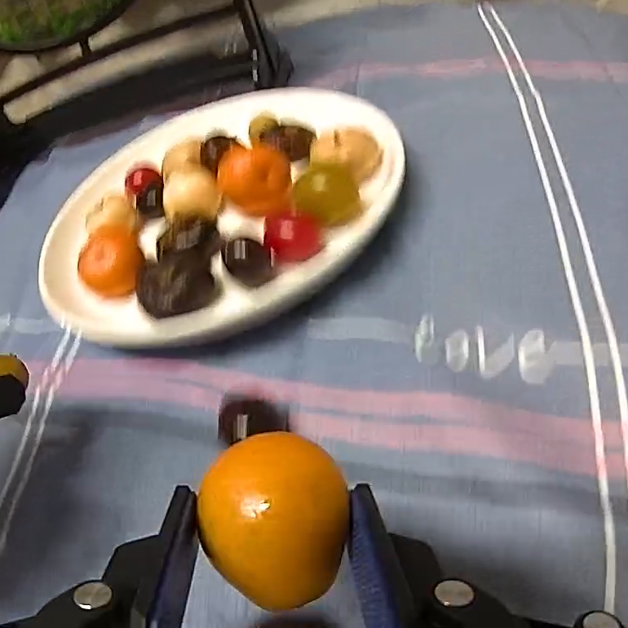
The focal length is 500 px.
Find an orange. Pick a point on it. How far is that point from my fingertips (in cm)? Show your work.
Where the fingertips would meet: at (280, 510), depth: about 12.9 cm
Orange: at (271, 534), depth: about 10.3 cm
Ahead = object depth - fingertip depth = 10.3 - 12.9 = -2.6 cm
Right of the fingertips: about -0.2 cm
Down from the fingertips: about -0.2 cm
Straight-line distance = sqrt(ahead^2 + right^2 + down^2) = sqrt((-2.6)^2 + (-0.2)^2 + (-0.2)^2) = 2.6 cm
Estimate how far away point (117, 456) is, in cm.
25.1
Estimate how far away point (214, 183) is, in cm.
31.8
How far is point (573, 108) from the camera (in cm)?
28.1
